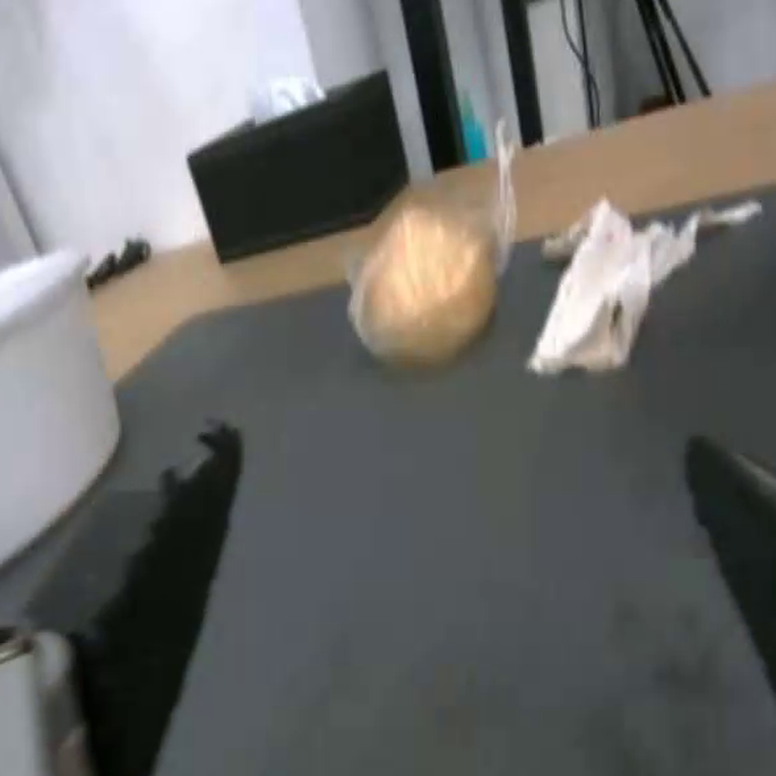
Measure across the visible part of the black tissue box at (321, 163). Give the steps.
Actual size ~ 23.0 cm
Edge pixels: (201, 204), (401, 137)
Size in the image = sqrt((401 - 201)**2 + (204 - 137)**2) = 211 px
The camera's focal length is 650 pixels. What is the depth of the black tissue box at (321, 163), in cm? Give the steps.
Depth = focal length * actual size / size in the image = 650 * 23.0 / 211 = 70.9 cm
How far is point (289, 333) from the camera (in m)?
0.494
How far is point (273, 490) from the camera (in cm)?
33.3
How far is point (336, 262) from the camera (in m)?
0.601
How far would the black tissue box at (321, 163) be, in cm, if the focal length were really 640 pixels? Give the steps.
Depth = focal length * actual size / size in the image = 640 * 23.0 / 211 = 69.8 cm
